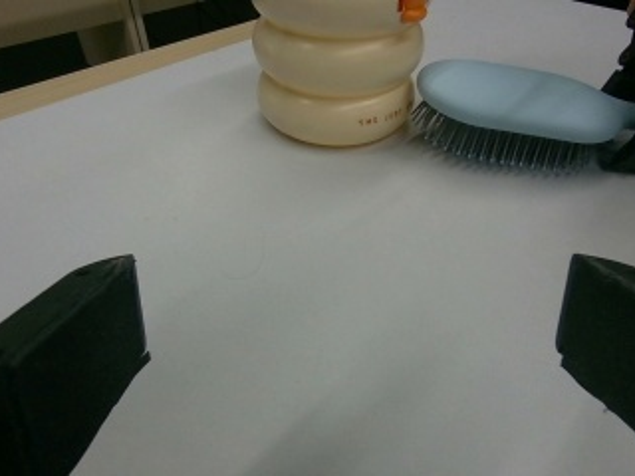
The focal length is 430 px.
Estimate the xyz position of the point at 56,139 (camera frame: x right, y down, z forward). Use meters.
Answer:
(-0.171, -0.065, 0.280)

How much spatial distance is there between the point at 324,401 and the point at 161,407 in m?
0.058

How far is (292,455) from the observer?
0.467 ft

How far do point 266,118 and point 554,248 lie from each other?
18.0cm

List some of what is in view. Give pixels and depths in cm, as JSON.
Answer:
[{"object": "jar", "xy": [338, 68], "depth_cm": 23.1}]

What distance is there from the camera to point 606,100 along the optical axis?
0.246 metres

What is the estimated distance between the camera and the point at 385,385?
0.528 ft

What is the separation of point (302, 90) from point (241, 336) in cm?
14.4

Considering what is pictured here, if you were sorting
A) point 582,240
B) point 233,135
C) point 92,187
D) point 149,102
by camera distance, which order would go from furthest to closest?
1. point 149,102
2. point 233,135
3. point 92,187
4. point 582,240

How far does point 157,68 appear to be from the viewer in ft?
1.292

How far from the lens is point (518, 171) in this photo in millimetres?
258

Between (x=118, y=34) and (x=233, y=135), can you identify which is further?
(x=118, y=34)

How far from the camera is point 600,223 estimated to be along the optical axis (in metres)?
0.226

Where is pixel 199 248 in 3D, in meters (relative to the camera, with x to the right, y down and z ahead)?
(-0.058, 0.005, 0.211)

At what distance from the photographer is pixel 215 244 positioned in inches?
8.37

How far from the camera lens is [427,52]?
388 mm

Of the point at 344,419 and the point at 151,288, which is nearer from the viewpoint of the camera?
the point at 344,419

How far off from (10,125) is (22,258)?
0.469ft
